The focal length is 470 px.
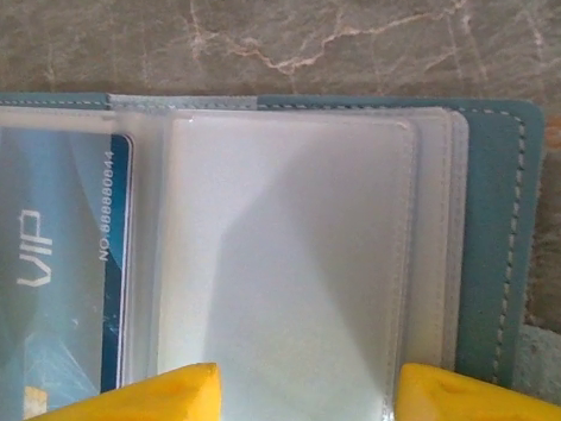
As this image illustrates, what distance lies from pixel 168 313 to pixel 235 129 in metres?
0.04

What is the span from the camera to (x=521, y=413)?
2.69 inches

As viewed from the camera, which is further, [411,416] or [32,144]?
[32,144]

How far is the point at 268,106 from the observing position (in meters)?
0.11

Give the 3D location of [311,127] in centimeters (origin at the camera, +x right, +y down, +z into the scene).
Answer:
(0.6, -1.7, 9.3)

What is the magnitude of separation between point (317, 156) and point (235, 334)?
0.140ft

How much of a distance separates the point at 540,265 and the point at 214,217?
0.220 ft

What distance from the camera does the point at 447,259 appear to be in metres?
0.08

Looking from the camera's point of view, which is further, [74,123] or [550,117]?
[74,123]

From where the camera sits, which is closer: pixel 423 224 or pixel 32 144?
pixel 423 224

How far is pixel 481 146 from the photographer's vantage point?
3.20 inches

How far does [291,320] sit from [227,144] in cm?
4.0

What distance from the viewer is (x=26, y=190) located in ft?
0.42

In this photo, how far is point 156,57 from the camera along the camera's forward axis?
122 millimetres

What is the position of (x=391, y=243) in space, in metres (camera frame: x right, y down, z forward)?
(0.021, 0.006, 0.088)

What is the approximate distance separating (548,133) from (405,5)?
3.9cm

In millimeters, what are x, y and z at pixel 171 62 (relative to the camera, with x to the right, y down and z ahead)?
(-28, -38, 120)

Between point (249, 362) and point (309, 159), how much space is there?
0.04 metres

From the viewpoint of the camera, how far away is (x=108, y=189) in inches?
4.53

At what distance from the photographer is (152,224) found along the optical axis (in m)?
0.11

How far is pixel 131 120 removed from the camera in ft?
0.37
